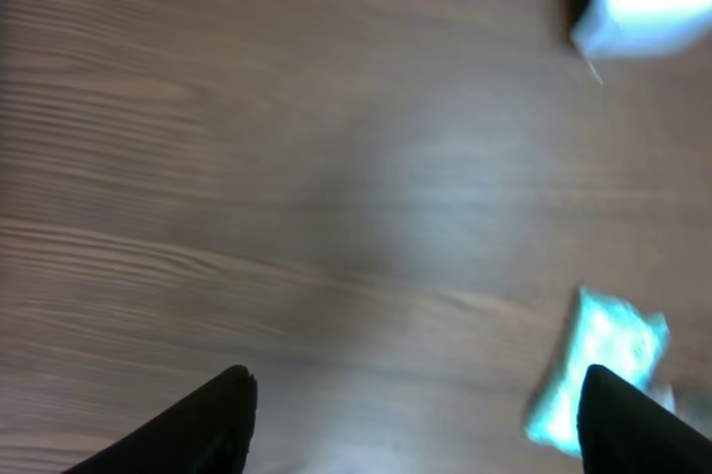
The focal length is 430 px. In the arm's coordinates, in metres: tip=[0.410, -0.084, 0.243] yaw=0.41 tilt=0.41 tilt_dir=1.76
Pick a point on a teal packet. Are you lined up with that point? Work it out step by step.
Teal packet: pixel (617, 340)
Going straight down, the gripper lands at: (378, 263)
Offset right in the image ≈ 0.194 m
Offset up in the image ≈ -0.061 m
Image right, in the arm's axes = (cos(yaw), sin(yaw)) = (cos(0.41), sin(0.41)) = (0.917, 0.399)
Image up, in the arm's axes = (-sin(yaw), cos(yaw)) = (-0.399, 0.917)
Move = offset right × image right + offset up × image up = 0.194 × (0.917, 0.399) + (-0.061) × (-0.399, 0.917) = (0.202, 0.021) m
Goal = tip + move = (0.410, -0.084) + (0.202, 0.021) = (0.612, -0.063) m
Distance to move = √(0.202² + 0.021²) = 0.203 m
Lined up (within 0.02 m)? 0.203 ≥ 0.02, so no
